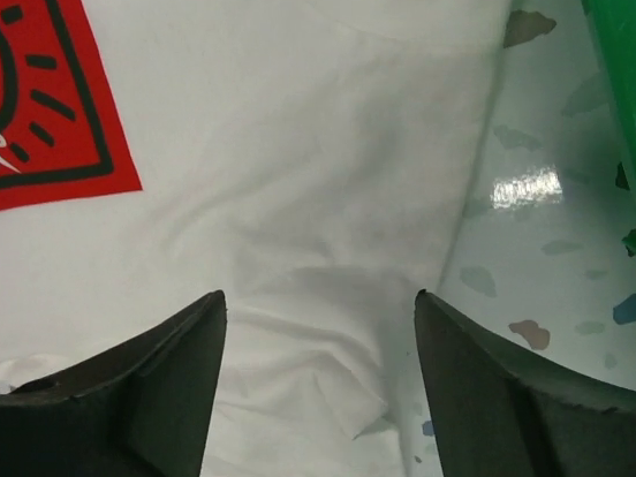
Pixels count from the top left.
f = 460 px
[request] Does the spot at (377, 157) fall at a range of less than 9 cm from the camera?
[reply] No.
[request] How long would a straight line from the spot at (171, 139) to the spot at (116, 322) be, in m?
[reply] 0.116 m.
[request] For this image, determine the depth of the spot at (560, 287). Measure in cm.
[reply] 19.2 cm.
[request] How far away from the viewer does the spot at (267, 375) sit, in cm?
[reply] 24.8 cm.
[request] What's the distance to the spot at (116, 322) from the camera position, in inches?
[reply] 10.3 in.
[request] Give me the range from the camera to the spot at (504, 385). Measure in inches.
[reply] 3.0 in.
